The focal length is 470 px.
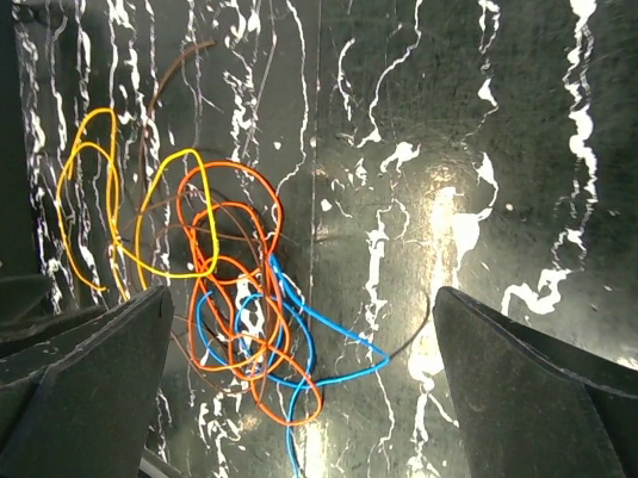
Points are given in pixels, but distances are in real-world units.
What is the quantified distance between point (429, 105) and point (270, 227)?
0.12 meters

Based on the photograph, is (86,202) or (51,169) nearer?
(86,202)

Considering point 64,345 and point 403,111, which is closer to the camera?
point 64,345

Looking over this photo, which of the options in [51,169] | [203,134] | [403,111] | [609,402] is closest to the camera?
[609,402]

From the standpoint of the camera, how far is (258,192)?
29.5cm

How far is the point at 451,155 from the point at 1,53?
1.370 ft

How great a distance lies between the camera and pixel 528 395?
0.09 m

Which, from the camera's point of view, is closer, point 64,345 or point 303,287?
point 64,345

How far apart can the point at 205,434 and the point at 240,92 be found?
0.27m

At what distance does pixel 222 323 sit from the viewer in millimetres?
333

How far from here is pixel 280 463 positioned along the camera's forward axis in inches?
12.84

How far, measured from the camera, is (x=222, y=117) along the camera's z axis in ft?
0.99

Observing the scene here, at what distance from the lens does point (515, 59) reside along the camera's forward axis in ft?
0.64

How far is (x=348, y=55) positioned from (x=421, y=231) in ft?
0.32

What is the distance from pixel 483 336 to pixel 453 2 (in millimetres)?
161

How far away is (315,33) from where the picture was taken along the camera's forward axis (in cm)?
25.0

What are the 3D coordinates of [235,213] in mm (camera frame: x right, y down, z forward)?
(-56, -17, 310)

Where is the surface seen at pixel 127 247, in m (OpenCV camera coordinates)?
(-0.166, 0.007, 0.397)

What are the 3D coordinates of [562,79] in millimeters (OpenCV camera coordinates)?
(97, -64, 186)

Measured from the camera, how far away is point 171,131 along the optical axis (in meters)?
0.34

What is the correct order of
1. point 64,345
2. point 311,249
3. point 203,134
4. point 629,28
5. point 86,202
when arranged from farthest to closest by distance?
1. point 86,202
2. point 203,134
3. point 311,249
4. point 629,28
5. point 64,345

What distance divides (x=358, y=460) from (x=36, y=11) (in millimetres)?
473

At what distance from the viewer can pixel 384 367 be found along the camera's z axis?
260mm
